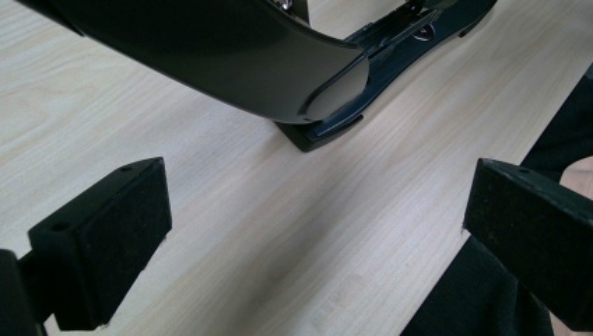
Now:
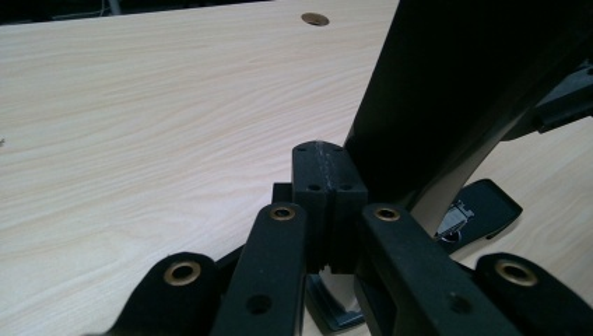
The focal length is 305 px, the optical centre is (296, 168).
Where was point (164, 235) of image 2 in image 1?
[96, 85]
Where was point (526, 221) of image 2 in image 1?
[500, 12]
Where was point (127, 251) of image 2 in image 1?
[56, 109]
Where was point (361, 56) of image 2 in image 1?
out of view
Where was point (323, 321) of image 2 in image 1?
[302, 135]
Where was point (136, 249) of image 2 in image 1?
[66, 105]
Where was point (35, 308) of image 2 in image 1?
out of view
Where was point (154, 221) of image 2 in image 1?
[78, 72]
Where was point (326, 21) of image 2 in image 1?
out of view
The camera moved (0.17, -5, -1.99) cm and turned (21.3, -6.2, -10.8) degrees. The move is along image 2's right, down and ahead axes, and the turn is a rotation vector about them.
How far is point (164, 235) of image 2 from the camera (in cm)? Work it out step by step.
Same point in image 1: (96, 85)
Lens distortion: small
Without the rotation = (96, 85) rotated by (-21.3, 6.2, 10.8) degrees = (155, 172)
Parallax in y = 172 − 235 = -63 px
Pixels from centre = 172 − 168 = 4 px
Depth = (focal length × move down − pixels from centre × move ahead) ÷ parallax = (305 × (-5) − 4 × (-1.99)) ÷ (-63) = (-1525 − (-7.96)) ÷ (-63) = -1517.04 ÷ (-63) = 24.1 cm
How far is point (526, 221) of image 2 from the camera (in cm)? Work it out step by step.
Same point in image 1: (500, 12)
Lens distortion: small
Without the rotation = (500, 12) rotated by (-21.3, 6.2, 10.8) degrees = (545, 172)
Parallax in y = 172 − 221 = -49 px
Pixels from centre = 172 − 168 = 4 px
Depth = (focal length × move down − pixels from centre × move ahead) ÷ parallax = (305 × (-5) − 4 × (-1.99)) ÷ (-49) = (-1525 − (-7.96)) ÷ (-49) = -1517.04 ÷ (-49) = 31.0 cm
